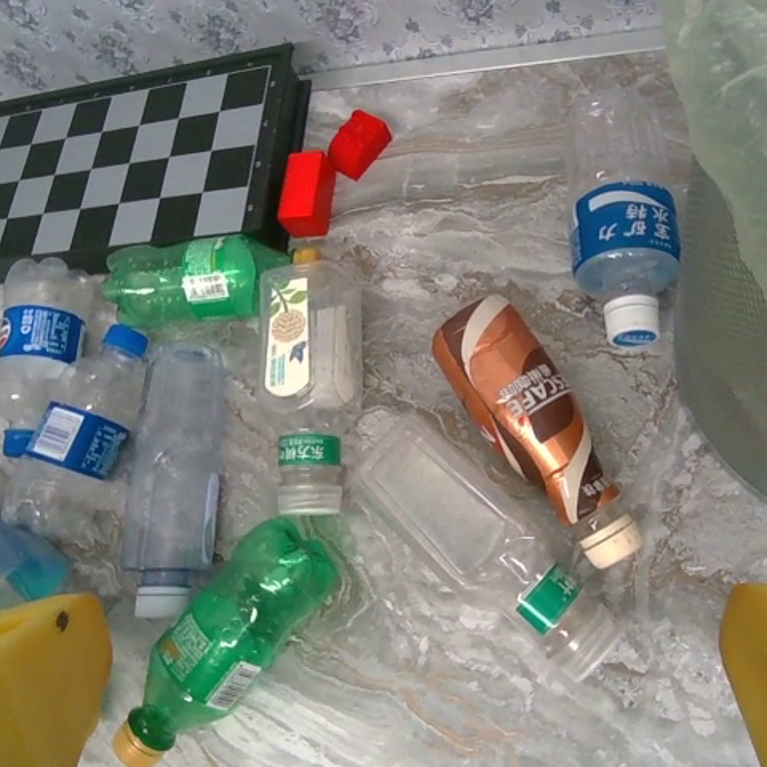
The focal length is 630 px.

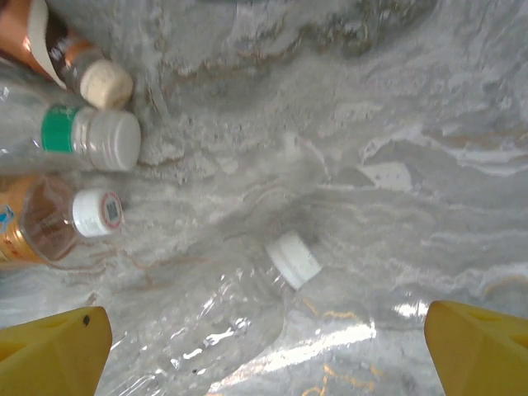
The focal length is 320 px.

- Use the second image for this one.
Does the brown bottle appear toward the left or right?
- Left
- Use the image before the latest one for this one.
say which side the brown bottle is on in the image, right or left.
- Right
